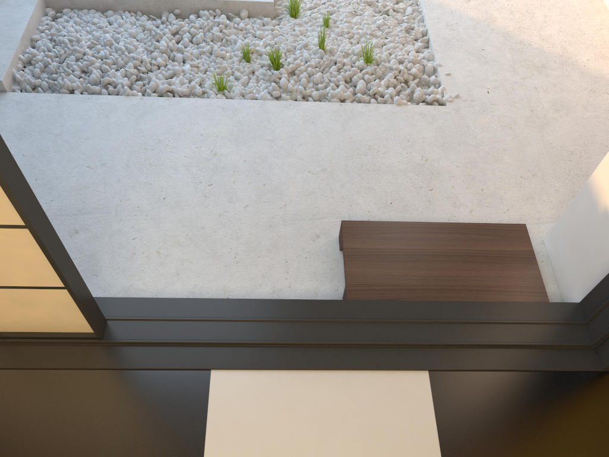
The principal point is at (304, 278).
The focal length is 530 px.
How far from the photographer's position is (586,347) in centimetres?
168

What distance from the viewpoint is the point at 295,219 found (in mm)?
2073

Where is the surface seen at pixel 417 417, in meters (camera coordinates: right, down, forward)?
(0.33, 0.41, 1.53)

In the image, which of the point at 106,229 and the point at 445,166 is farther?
the point at 445,166

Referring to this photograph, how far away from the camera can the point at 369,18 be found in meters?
2.86

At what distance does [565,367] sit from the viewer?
1639 mm

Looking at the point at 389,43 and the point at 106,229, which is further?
the point at 389,43

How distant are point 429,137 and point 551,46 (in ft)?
3.42

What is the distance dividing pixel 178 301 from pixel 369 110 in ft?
4.38

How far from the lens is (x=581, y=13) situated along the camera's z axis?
117 inches

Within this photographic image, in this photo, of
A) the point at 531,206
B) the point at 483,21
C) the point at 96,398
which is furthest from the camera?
the point at 483,21

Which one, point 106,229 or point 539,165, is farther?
point 539,165

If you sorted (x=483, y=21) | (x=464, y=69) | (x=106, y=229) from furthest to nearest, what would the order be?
(x=483, y=21) > (x=464, y=69) > (x=106, y=229)

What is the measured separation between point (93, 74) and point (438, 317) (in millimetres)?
1932

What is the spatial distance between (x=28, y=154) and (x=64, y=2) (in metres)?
1.09

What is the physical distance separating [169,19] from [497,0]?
1.84m

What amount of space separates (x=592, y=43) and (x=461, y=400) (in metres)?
2.31

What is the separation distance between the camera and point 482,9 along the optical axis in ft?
9.64

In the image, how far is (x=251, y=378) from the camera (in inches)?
61.9

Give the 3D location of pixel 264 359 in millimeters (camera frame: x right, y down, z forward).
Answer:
(-122, 247, 1600)

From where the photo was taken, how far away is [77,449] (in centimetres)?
144

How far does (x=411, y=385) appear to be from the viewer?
1.59 meters

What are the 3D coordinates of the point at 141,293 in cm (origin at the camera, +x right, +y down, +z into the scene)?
(-58, 5, 186)
